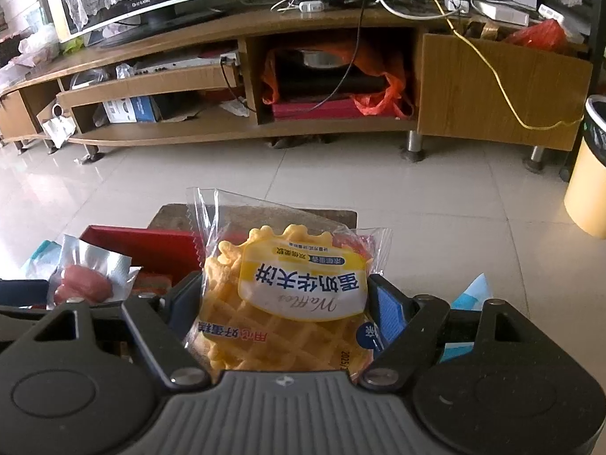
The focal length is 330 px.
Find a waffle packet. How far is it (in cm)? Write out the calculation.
Pixel: (284, 291)
Edges: (204, 281), (367, 284)
Size in the image = √((367 − 204)² + (284 − 281)²) = 163 px
Actual size ≈ 6.3 cm
Depth = focal length × actual size / size in the image = 330 × 6.3 / 163 = 12.8 cm
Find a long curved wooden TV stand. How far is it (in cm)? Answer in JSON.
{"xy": [459, 101], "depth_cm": 61.8}
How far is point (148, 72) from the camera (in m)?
0.778
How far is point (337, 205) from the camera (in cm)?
75.8
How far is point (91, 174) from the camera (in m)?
1.038
